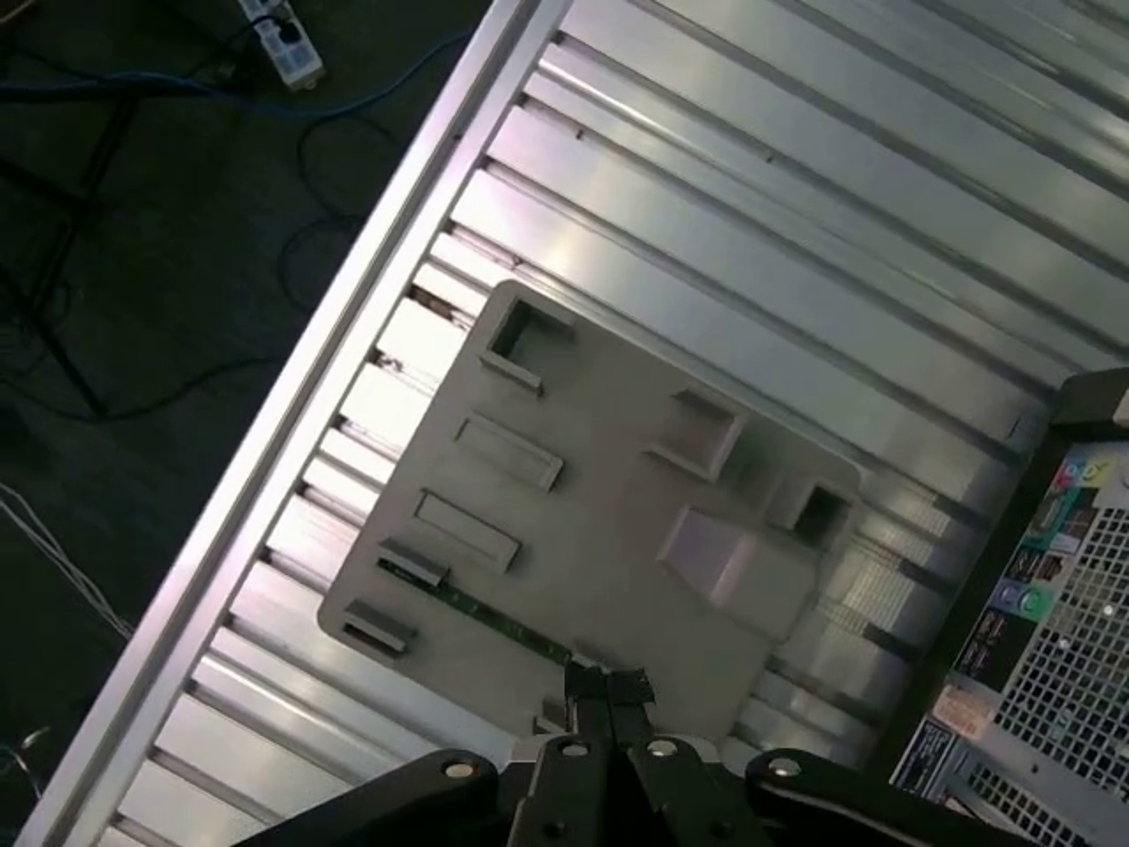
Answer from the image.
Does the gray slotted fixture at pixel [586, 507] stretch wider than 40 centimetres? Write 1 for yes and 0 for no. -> 0
